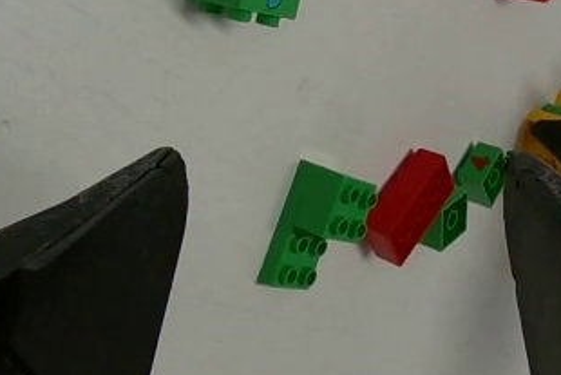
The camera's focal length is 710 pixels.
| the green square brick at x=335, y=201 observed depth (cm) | 34.1 |
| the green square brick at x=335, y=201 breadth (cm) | 4.1 |
